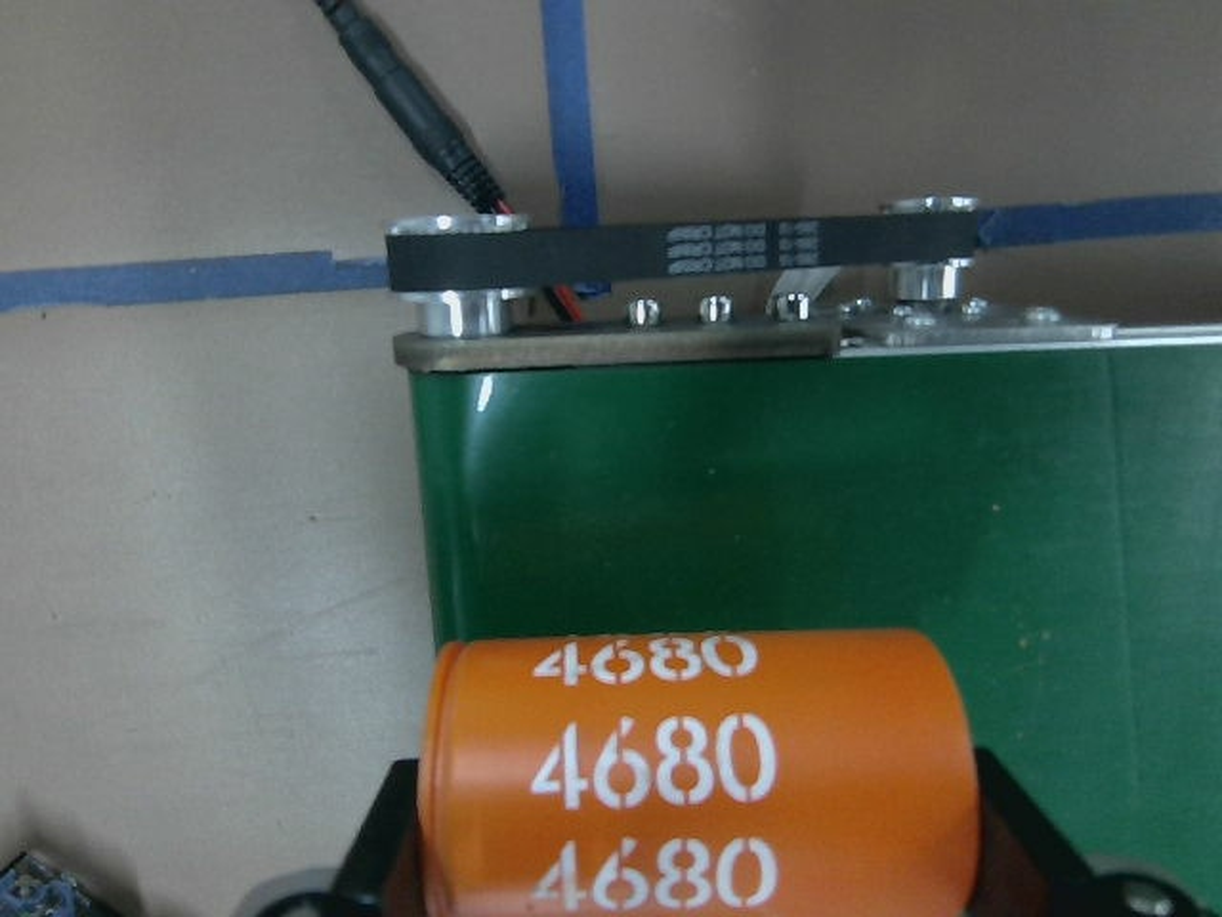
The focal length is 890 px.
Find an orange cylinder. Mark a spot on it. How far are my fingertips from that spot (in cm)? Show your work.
Where the fingertips would meet: at (684, 779), depth ~ 16.0 cm
Orange cylinder: at (718, 774), depth ~ 12.6 cm
Ahead = object depth - fingertip depth = 12.6 - 16.0 = -3.4 cm
Right of the fingertips ~ 0.2 cm
Down from the fingertips ~ -1.3 cm
Total distance = sqrt(ahead**2 + right**2 + down**2) = sqrt((-3.4)**2 + 0.2**2 + (-1.3)**2) = 3.6 cm
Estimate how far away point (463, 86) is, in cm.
21.3
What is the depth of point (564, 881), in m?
0.12
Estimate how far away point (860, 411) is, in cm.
16.6
